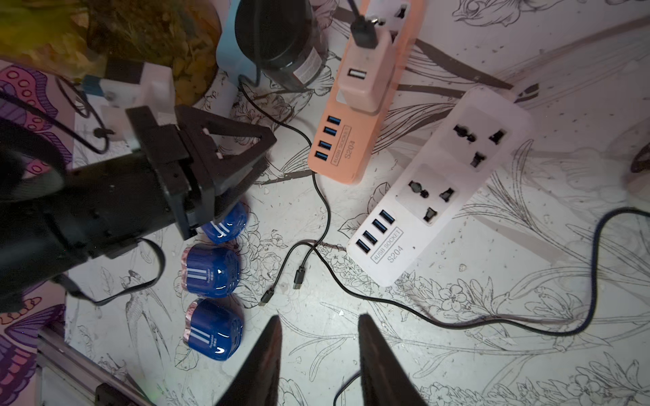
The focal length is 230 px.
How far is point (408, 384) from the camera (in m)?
0.06
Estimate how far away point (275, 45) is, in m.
0.19
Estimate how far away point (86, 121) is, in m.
0.40
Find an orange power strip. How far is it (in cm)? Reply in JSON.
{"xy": [348, 129], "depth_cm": 19.9}
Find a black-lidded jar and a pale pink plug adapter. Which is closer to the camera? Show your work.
Black-lidded jar: pixel (292, 37), depth ~ 18.7 cm
Pale pink plug adapter: pixel (366, 68), depth ~ 14.8 cm
Depths: 14.8 < 18.7
Closer to the camera: pale pink plug adapter
